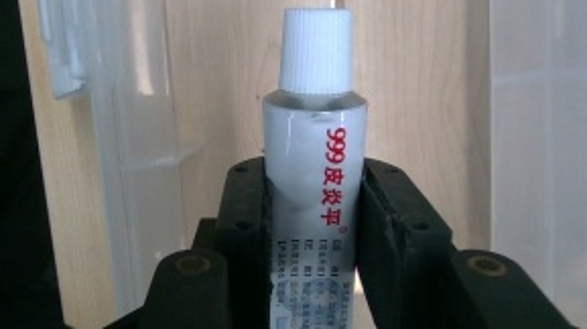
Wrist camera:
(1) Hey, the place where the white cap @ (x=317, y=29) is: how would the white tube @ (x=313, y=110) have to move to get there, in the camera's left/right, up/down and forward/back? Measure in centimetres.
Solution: Right 0.1 cm, then up 1.6 cm, then forward 0.1 cm
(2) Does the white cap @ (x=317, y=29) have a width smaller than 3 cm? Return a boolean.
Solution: True
